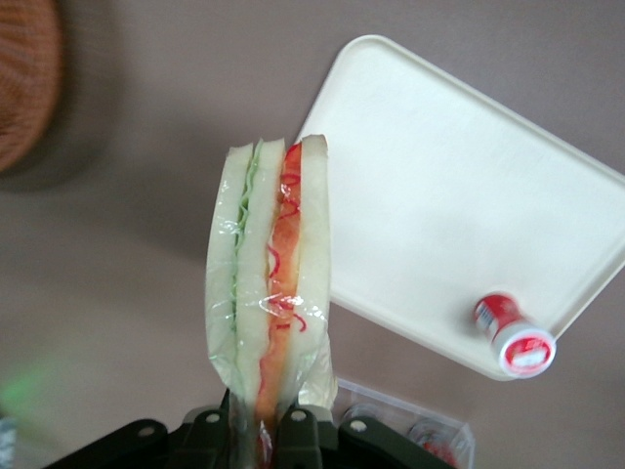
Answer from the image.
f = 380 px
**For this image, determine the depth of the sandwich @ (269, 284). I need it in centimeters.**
13.6cm

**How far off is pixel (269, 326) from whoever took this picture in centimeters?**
13.4cm

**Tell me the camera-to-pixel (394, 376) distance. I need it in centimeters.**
48.5cm

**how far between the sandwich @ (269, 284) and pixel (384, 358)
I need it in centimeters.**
38.0cm

